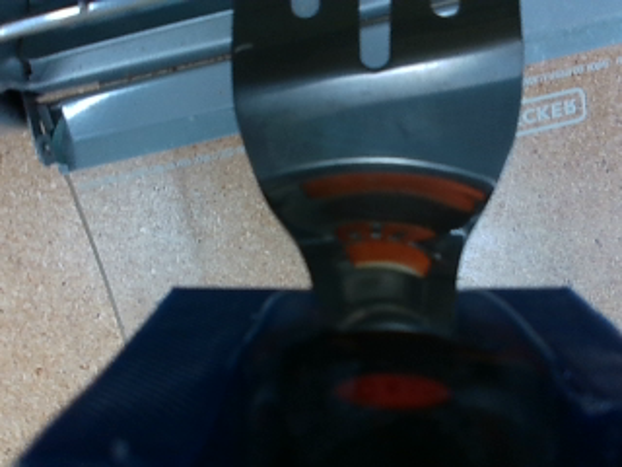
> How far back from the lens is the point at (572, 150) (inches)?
Approx. 10 in.
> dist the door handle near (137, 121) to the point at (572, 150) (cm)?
Approx. 18 cm.
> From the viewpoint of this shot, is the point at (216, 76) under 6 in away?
No.
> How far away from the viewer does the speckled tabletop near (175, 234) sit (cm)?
Approx. 26 cm.
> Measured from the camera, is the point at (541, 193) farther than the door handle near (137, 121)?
Yes.
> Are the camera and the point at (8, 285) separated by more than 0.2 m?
Yes.
